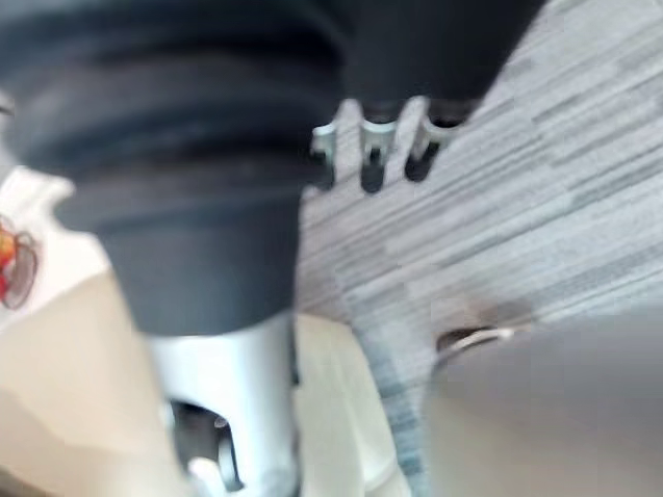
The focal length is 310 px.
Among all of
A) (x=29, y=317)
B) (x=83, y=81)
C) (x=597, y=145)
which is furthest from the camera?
(x=597, y=145)

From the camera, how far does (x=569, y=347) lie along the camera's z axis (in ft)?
0.44

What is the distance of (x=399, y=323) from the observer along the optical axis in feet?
1.92

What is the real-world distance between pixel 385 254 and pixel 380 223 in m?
0.07

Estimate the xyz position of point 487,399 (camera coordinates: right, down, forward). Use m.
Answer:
(0.079, 0.076, 0.158)

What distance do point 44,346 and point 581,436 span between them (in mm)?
301

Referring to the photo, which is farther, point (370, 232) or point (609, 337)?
point (370, 232)

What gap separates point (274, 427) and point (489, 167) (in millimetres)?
639

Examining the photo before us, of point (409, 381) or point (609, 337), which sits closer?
point (609, 337)

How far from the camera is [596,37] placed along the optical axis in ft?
1.92

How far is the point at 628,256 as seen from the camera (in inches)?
18.71

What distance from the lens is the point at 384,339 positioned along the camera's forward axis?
589mm

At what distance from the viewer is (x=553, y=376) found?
0.13 meters

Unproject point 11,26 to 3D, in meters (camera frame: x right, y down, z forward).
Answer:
(-0.042, -0.029, 0.039)

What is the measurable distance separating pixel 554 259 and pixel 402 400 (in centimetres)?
34.3

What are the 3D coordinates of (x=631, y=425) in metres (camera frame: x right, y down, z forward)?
(0.091, 0.054, 0.094)

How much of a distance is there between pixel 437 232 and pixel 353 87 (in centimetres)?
56.7

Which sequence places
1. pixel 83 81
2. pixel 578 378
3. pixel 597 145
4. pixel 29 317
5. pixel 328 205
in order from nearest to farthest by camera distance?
pixel 83 81
pixel 578 378
pixel 29 317
pixel 597 145
pixel 328 205

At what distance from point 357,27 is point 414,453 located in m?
0.61

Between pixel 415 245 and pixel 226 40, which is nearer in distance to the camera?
pixel 226 40

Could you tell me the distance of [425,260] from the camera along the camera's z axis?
1.977 feet

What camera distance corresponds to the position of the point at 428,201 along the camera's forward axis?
24.94 inches

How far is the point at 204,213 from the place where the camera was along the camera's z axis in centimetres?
5.3
